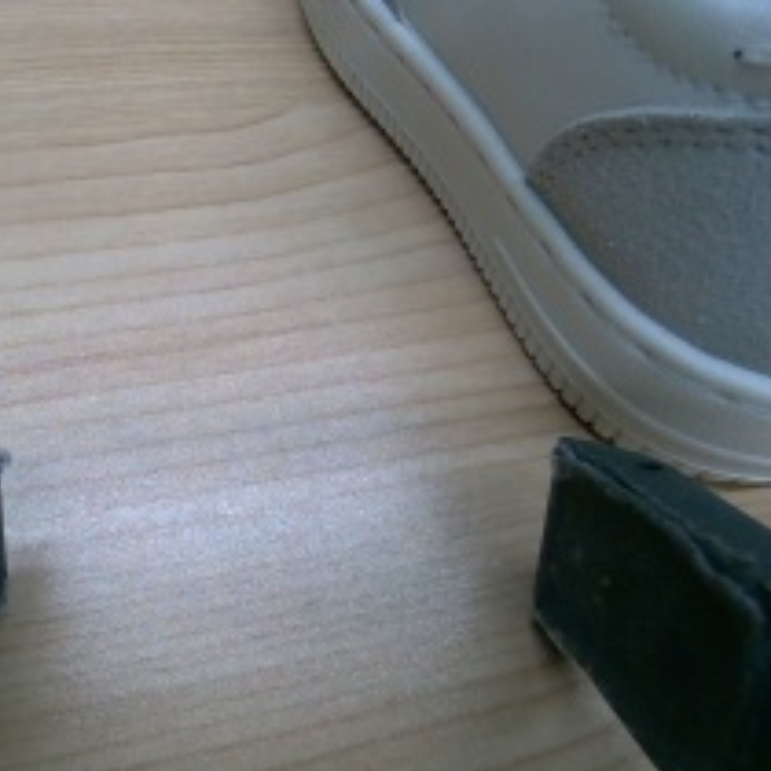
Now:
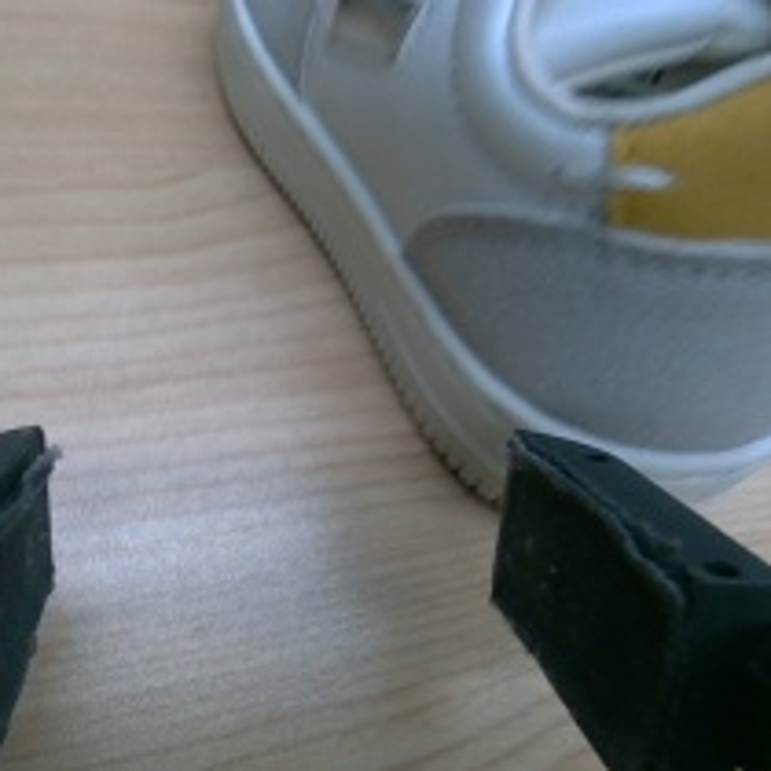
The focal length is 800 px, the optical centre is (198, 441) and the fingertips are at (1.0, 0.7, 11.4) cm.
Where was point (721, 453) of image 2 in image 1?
out of view
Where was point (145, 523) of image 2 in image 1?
[243, 488]
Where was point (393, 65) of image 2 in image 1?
out of view
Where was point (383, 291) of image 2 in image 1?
[500, 226]
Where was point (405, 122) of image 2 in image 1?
[533, 22]
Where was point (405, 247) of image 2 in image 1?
[528, 172]
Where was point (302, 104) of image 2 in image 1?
[401, 22]
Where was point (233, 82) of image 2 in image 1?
[317, 10]
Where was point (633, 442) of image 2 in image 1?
out of view
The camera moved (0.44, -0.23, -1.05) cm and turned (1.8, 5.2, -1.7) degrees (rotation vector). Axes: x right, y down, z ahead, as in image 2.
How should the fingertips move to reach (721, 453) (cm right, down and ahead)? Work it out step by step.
Match in image 1: out of view, so can't triangulate
Depth by eye ~ 11.3 cm
Right of the camera = (x - centre x) * depth / focal length = (721 - 198) * 11.3 / 800 = 7.4 cm
Down from the camera = (y - centre y) * depth / focal length = (453 - 441) * 11.3 / 800 = 0.2 cm
Offset = (right, down, depth) - fingertips = (7.4, 0.2, 11.3) - (1.0, 0.7, 11.4) = (6.4, -0.5, -0.1) cm
Between the fingers? no
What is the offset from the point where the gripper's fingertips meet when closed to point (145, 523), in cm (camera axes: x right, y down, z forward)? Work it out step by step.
Match in image 1: (243, 488)
Lens distortion: small
Corrected for the turn = (243, 488) rotated by (-1.8, -5.2, 1.7) degrees = (169, 513)
Parallax in x = 169 - 145 = 24 px
Pixels from centre = 169 - 198 = -29 px
Depth = (focal length * move right - pixels from centre * move ahead) / parallax = (800 * 0.44 - (-29) * (-1.05)) / 24 = (352 - 30.45) / 24 = 321.55 / 24 = 13.4 cm
Right of the camera = (x - centre x) * depth / focal length = (145 - 198) * 13.4 / 800 = -0.9 cm
Down from the camera = (y - centre y) * depth / focal length = (523 - 441) * 13.4 / 800 = 1.4 cm
Offset = (right, down, depth) - fingertips = (-0.9, 1.4, 13.4) - (1.0, 0.7, 11.4) = (-1.9, 0.7, 2.0) cm
Between the fingers? no
